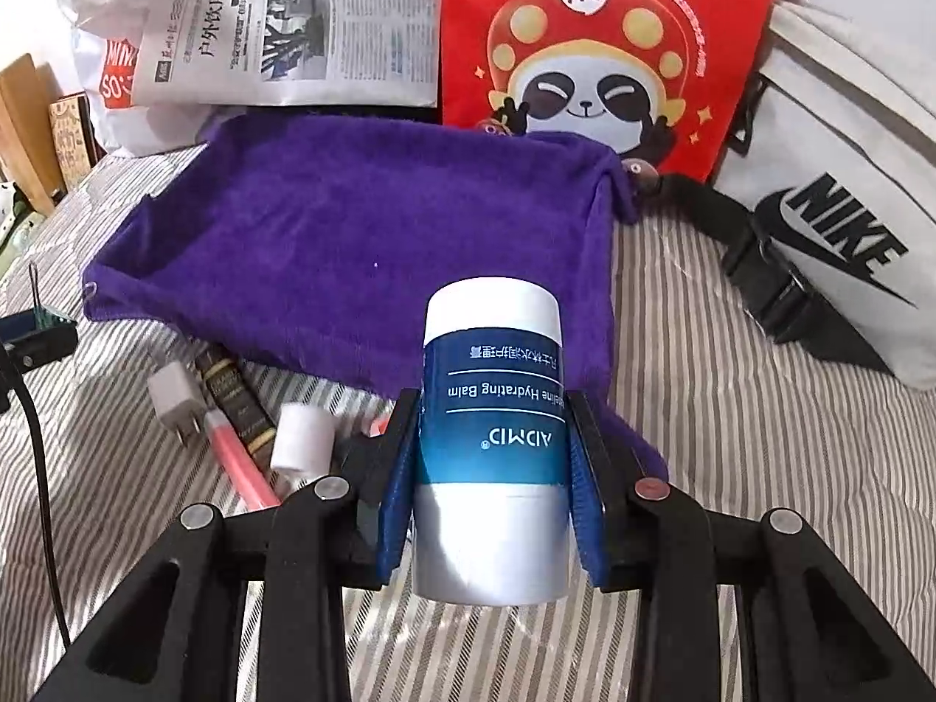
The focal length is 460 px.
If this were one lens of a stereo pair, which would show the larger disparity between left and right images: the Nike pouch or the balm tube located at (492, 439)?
the balm tube
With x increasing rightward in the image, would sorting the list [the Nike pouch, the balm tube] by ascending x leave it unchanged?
no
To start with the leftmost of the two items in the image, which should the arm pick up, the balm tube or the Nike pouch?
the balm tube
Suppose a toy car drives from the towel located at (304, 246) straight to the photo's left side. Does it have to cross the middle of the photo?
no
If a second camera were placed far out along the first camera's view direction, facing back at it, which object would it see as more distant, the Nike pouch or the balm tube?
the balm tube
